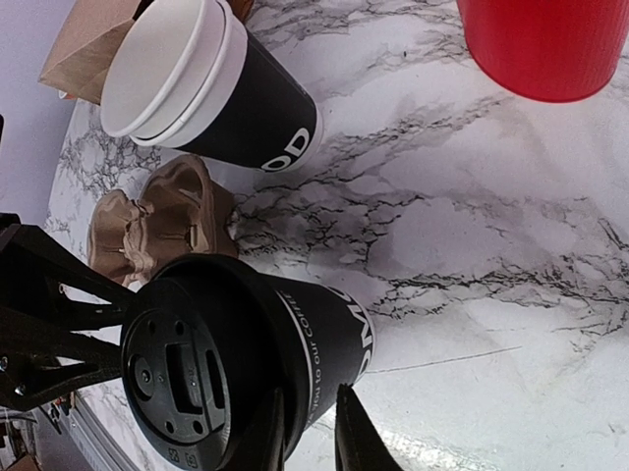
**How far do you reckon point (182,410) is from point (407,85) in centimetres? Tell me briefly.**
distance from point (182,410) to point (407,85) is roughly 21.4cm

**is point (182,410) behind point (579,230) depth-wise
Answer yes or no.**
no

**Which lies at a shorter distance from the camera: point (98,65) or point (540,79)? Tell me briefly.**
Between point (98,65) and point (540,79), the one that comes first in depth is point (540,79).

